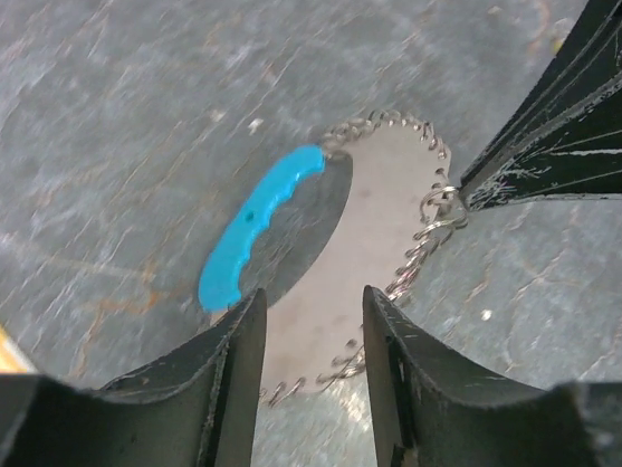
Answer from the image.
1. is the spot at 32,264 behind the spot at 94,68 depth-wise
no
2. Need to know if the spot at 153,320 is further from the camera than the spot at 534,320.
no
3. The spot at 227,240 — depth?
0.258m
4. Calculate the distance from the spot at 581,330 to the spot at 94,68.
0.377m
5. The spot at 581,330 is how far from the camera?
0.308m
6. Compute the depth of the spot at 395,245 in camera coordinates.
0.204m
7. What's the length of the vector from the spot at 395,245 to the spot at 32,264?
0.192m
